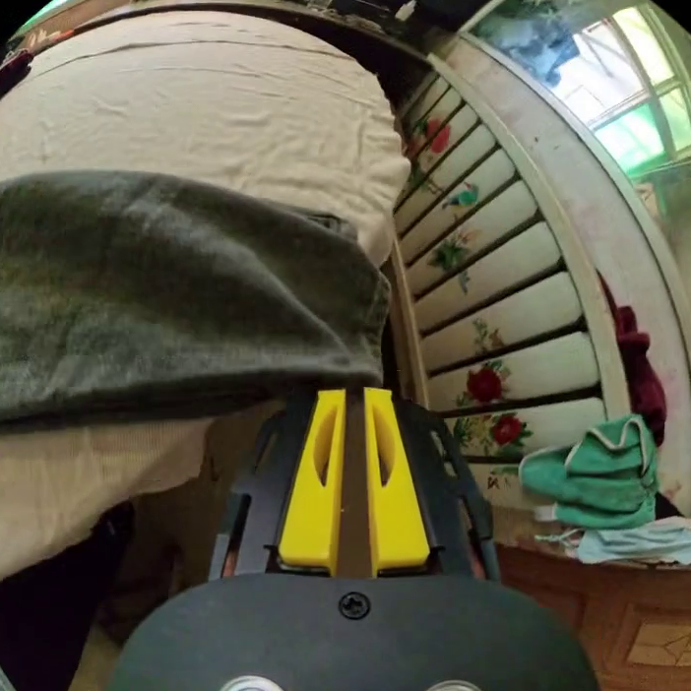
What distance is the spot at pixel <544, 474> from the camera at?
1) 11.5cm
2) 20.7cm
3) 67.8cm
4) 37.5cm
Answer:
4)
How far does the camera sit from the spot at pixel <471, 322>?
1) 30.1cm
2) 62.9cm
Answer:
2)
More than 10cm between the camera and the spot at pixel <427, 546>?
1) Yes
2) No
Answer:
2)
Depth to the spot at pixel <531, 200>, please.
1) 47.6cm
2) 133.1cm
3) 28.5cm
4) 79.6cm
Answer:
1)
